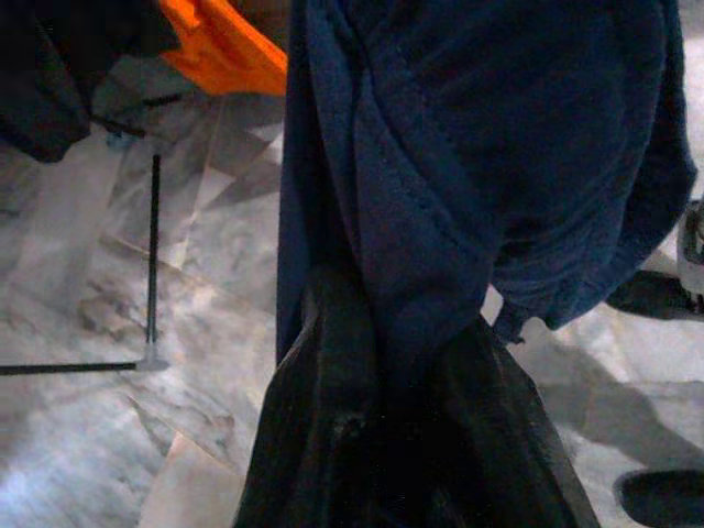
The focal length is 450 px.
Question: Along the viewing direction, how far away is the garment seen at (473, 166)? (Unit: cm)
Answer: I'd estimate 6.5 centimeters.

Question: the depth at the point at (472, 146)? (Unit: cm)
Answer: It's about 6.5 centimeters away.

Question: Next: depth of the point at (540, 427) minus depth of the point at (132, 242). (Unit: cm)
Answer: About -101.3 centimeters.

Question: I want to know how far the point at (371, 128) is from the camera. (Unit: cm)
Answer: Maybe 6.7 centimeters.

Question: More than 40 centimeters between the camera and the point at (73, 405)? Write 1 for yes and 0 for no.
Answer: 1

